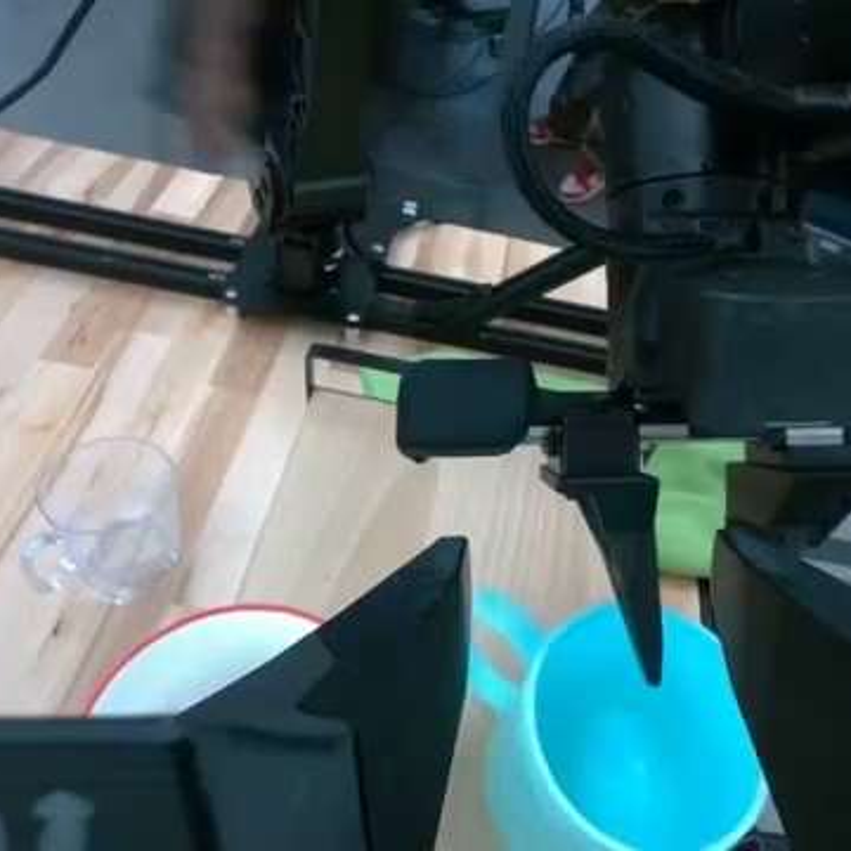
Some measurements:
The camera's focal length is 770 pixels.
Question: If the arm swaps the places of the mug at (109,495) and the handle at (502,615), which way does the handle travel in the image, right or left?
Answer: Left.

Question: If the image is cropped to the columns between its left edge and the handle's center, is the mug's center inside the crop?
Answer: Yes.

